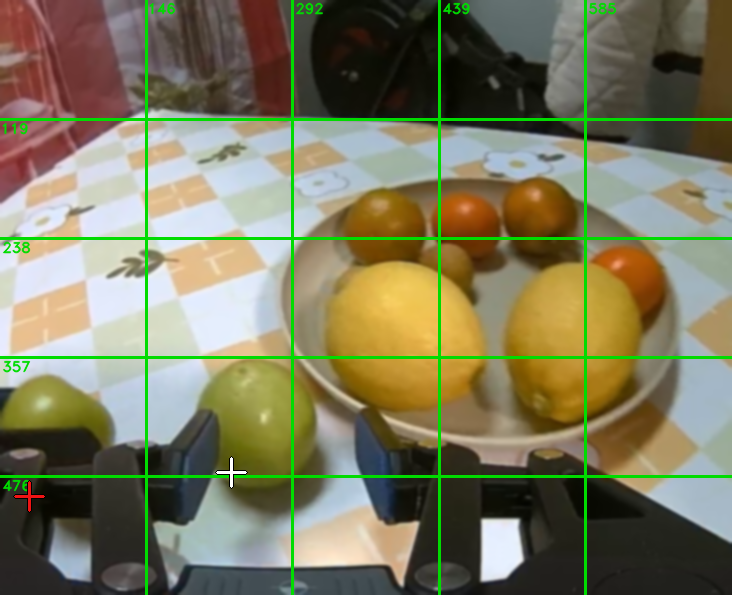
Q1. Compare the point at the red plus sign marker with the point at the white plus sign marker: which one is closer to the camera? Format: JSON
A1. {"estimate": "point at the red plus sign marker"}

